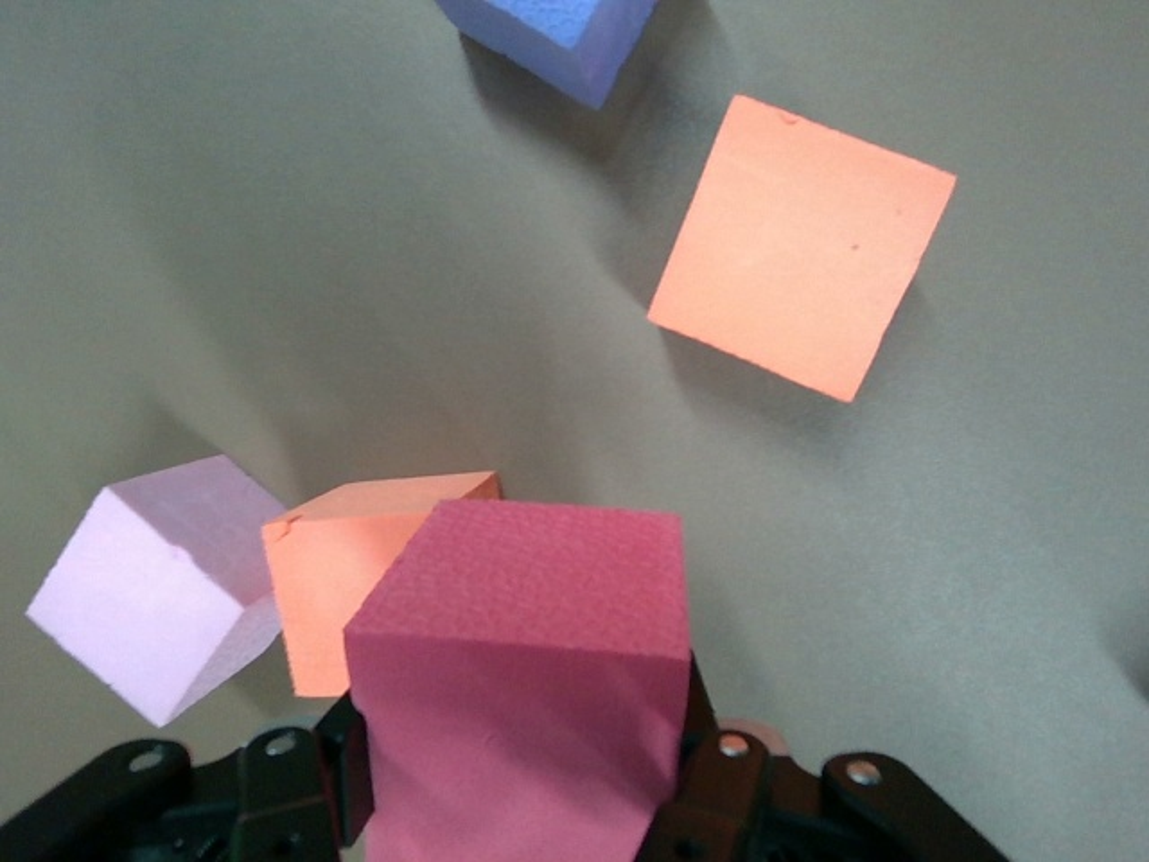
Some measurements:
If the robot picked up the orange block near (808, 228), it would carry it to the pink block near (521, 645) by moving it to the left in the frame.
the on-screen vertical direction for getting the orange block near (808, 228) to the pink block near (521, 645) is down
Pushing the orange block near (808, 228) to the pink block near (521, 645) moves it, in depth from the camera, closer
